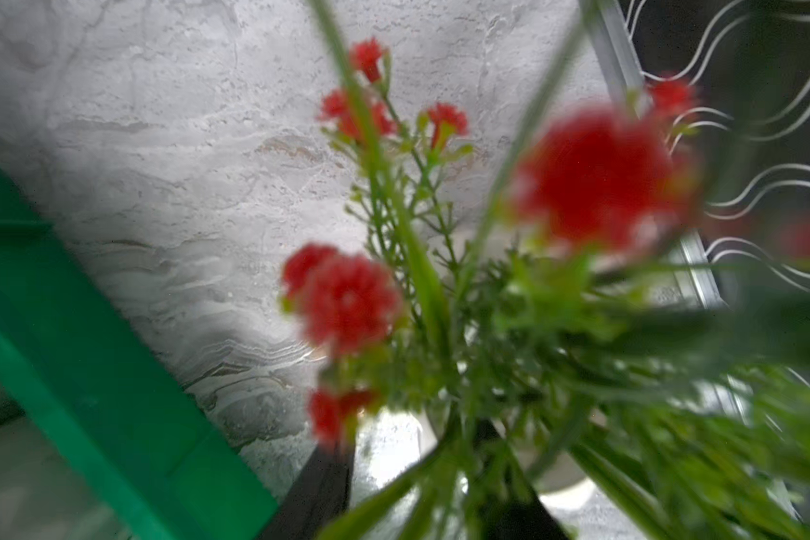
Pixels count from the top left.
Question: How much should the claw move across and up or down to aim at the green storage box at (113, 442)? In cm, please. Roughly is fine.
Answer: left: 11 / down: 3

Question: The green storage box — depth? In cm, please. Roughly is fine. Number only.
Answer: 12

